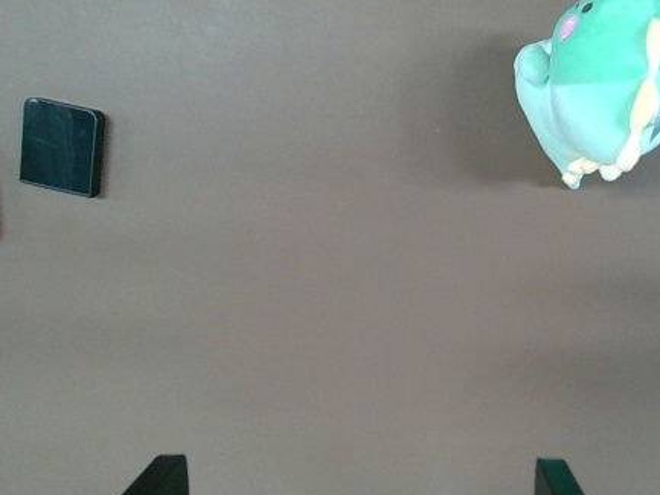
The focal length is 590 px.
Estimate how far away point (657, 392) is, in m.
0.602
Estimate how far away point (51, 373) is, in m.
0.632
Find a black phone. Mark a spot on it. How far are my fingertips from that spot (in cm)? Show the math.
Where the fingertips would meet: at (367, 472), depth ≈ 16.4 cm
Black phone: at (61, 153), depth ≈ 56.6 cm
Ahead = object depth − fingertip depth = 56.6 − 16.4 = 40.2 cm
Right of the fingertips ≈ -32.3 cm
Down from the fingertips ≈ -16.2 cm
Distance = √(ahead² + right² + down²) = √(40.2² + (-32.3)² + (-16.2)²) = 54.1 cm
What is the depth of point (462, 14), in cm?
53.5
